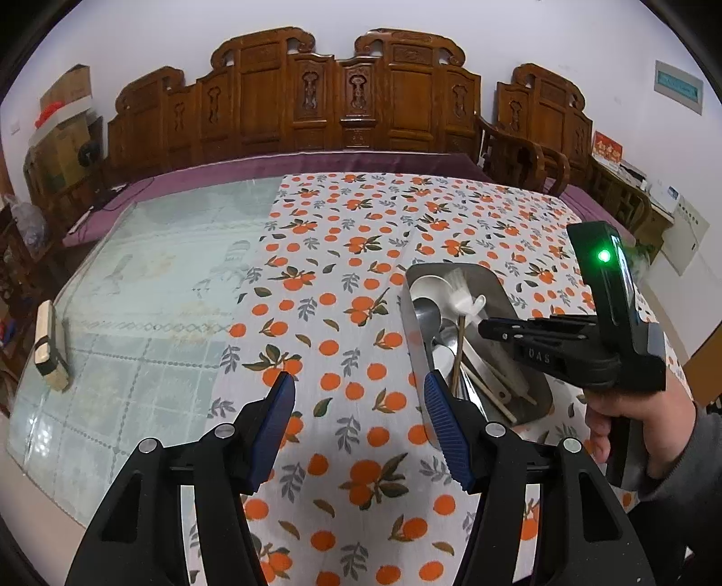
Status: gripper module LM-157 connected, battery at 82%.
<question>How far into the scene is the metal tray at (492, 294), counting from the camera? Use a full sentence.</question>
<answer>In this image, the depth of the metal tray at (492, 294) is roughly 32.6 cm.</answer>
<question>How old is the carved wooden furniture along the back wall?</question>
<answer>I can't tell how old the carved wooden furniture is from the photo.</answer>
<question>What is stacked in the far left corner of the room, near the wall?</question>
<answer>Those are brown cardboard boxes.</answer>
<question>What distance is the white spoon at (427, 284) from the camera at? Use a full sentence.</question>
<answer>The z-distance from the camera to the white spoon at (427, 284) is 31.5 cm.</answer>
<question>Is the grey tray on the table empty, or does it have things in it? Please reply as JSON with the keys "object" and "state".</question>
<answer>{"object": "grey tray", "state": "has things in it"}</answer>
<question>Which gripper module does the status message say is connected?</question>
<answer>The connected gripper module is LM-157.</answer>
